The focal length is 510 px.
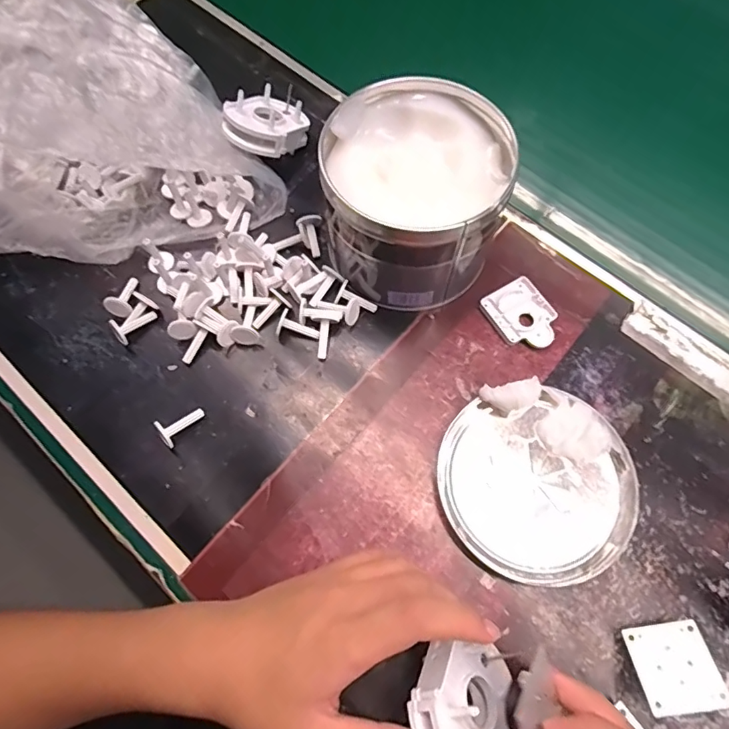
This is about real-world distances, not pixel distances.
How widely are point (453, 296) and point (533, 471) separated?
5.68 inches

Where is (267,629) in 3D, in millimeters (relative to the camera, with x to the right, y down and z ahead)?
(-51, 140, 266)

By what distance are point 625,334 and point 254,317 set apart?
0.938ft

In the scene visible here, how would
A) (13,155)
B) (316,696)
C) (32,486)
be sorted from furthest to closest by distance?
1. (32,486)
2. (13,155)
3. (316,696)

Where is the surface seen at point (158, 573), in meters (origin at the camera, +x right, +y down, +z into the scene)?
(-0.134, 0.136, 0.329)

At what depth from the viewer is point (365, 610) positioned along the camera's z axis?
10.16 inches

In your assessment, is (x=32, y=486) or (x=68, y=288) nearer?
(x=68, y=288)

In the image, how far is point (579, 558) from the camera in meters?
0.33

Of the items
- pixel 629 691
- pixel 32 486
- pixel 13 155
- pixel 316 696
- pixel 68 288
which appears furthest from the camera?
pixel 32 486

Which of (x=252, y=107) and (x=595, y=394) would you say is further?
(x=252, y=107)

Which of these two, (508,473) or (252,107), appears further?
(252,107)

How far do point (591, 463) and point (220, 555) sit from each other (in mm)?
258

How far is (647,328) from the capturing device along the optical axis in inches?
15.35

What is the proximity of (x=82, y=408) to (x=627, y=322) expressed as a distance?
0.42m

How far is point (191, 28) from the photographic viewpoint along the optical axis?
49.2 centimetres

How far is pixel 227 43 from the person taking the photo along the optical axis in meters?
0.49

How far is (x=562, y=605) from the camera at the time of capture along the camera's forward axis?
319 mm

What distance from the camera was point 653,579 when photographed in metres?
0.32

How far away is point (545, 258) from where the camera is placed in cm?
41.0

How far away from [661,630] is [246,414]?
0.972ft

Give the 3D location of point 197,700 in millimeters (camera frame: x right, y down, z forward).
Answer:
(-84, 170, 256)

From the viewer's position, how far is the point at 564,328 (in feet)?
1.27

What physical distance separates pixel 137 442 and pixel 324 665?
0.20 m
